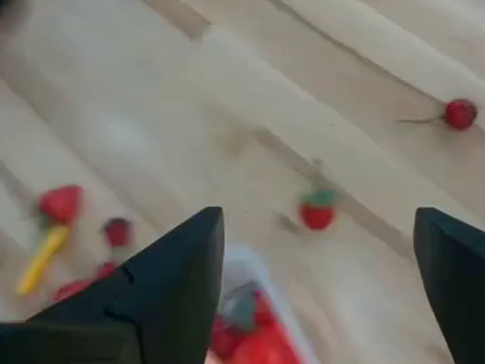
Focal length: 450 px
- In a top-to-bottom list of what's in the photo, would the red cherry seen at column 460, row 109 be placed ahead of the red strawberry seen at column 59, row 201?
- Yes
- Would the left arm have the shorter reach to the red cherry seen at column 460, row 109, if arms stood at the photo's left and right edges?
- No
